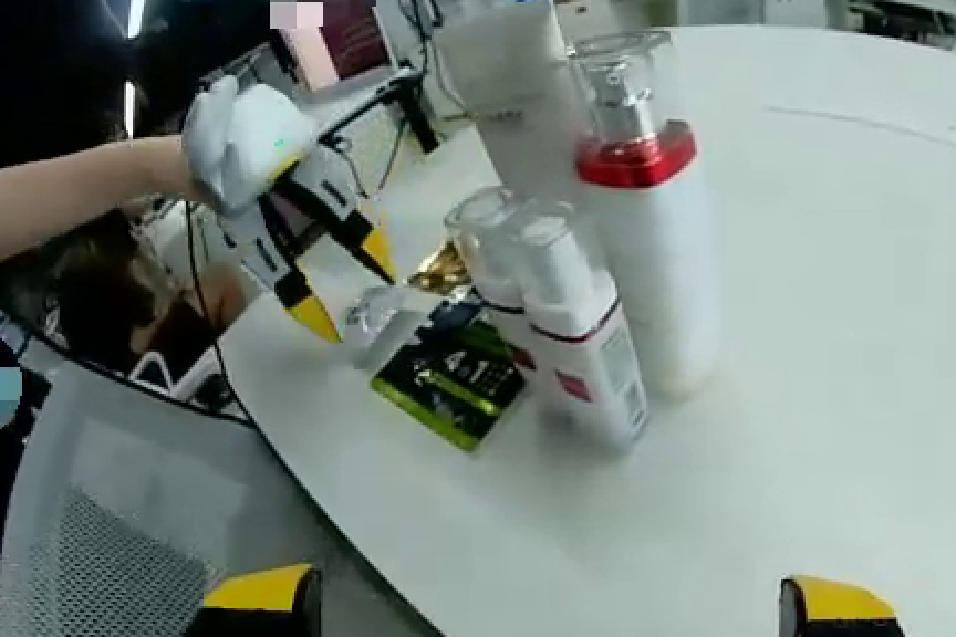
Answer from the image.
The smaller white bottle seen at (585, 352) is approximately 33 millimeters in width.
